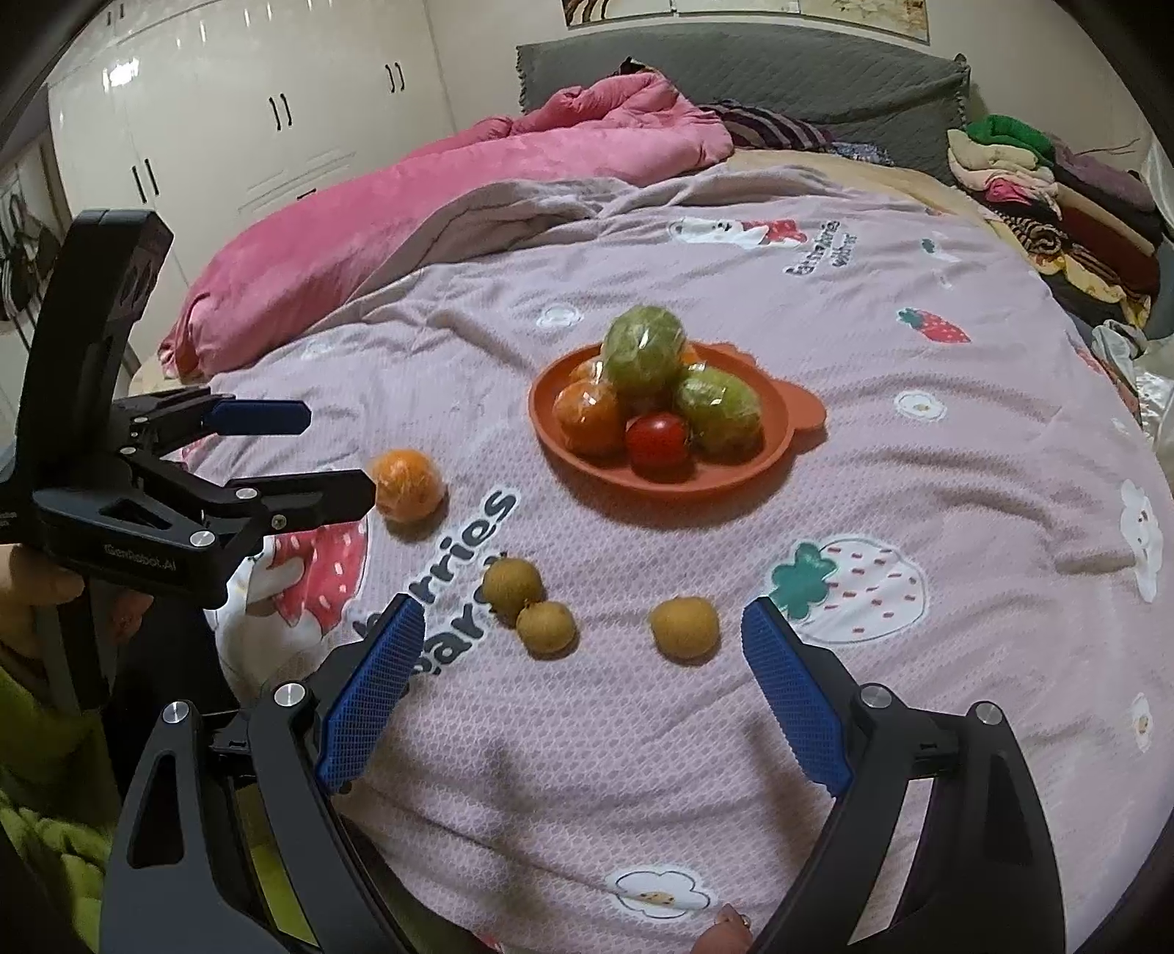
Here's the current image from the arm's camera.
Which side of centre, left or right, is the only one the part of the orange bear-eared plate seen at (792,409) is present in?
right

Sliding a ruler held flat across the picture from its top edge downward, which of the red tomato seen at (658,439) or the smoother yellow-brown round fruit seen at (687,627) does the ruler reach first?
the red tomato

